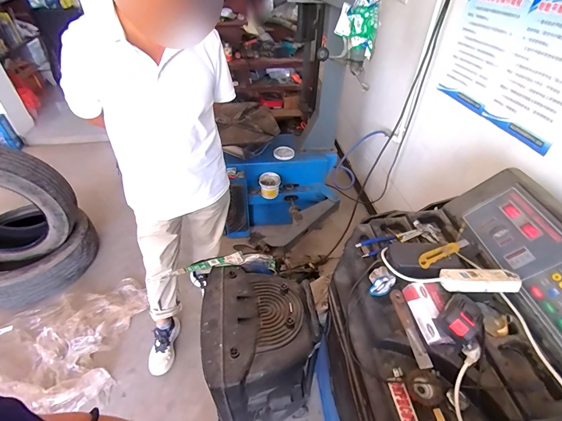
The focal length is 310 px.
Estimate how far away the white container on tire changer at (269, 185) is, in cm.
183.2
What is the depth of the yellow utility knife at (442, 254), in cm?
81.0
